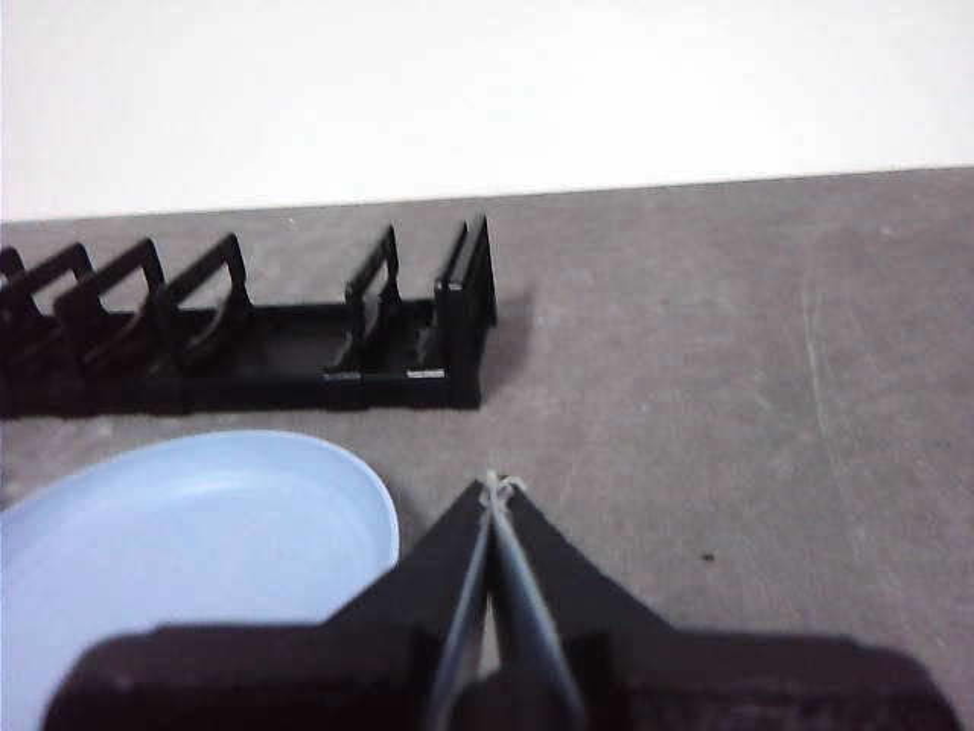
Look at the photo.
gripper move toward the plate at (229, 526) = left 13.1 cm; down 12.3 cm; forward 16.8 cm
